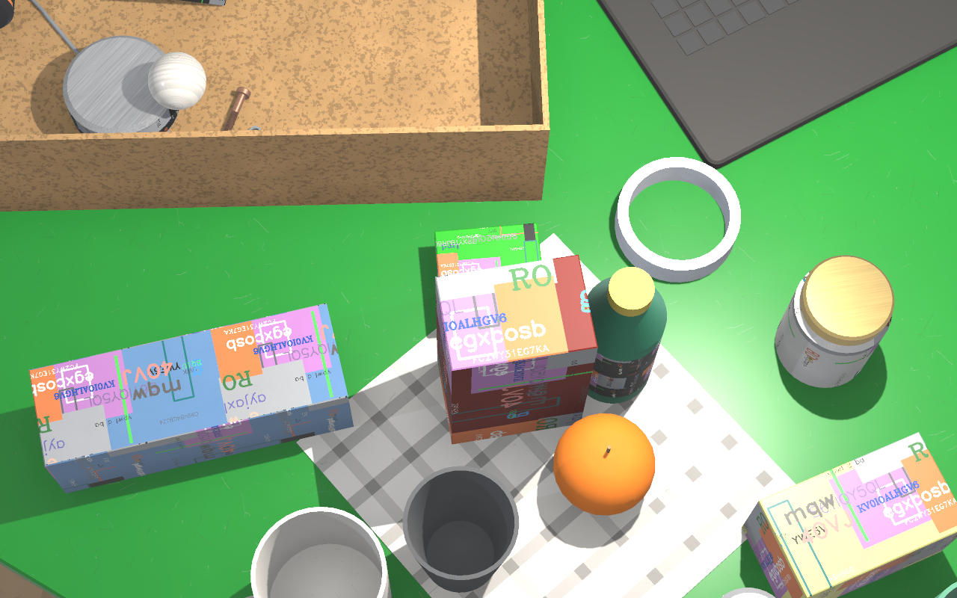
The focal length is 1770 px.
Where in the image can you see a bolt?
(237, 107)

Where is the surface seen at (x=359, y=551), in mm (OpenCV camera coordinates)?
(-84, 178, 1243)

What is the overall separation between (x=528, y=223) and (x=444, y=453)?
0.19 metres

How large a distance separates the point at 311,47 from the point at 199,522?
38.6 centimetres

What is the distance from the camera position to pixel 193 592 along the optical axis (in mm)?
1237

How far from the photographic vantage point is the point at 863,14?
1.40m

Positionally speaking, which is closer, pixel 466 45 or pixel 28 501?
pixel 28 501

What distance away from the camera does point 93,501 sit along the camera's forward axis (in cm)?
125.9

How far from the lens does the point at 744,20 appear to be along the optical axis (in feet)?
4.57

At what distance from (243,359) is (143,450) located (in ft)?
0.30

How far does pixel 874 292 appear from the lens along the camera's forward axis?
1.21 meters

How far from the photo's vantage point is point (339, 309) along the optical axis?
131.4 centimetres

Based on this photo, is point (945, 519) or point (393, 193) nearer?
point (945, 519)

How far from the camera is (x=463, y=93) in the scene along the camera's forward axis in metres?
1.38

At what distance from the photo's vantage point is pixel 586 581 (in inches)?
48.92

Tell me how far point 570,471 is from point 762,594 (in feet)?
0.56

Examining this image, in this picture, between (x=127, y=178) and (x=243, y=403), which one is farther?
(x=127, y=178)

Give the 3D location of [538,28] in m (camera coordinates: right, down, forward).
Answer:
(0.043, -0.194, 1.265)
